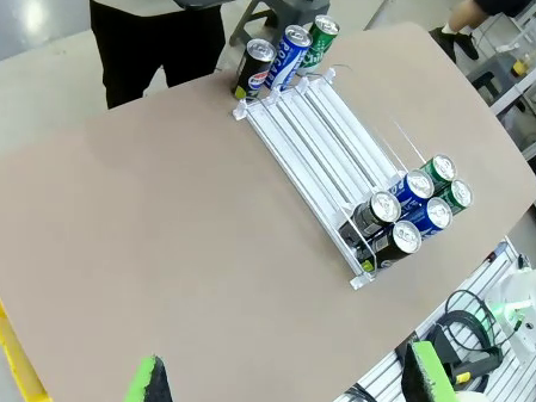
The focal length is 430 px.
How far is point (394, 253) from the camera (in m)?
0.630
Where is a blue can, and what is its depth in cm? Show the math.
Pixel: (413, 191)
Opposite edges: (403, 178), (421, 204)
Size in pixels = sqrt((421 - 403)^2 + (204 - 178)^2) = 32 px
True size ≈ 4.9 cm
Distance from the camera = focal length * true size / size in pixels = 430 * 4.9 / 32 = 65.8 cm
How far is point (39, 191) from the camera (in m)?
0.606
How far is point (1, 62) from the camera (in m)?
1.611
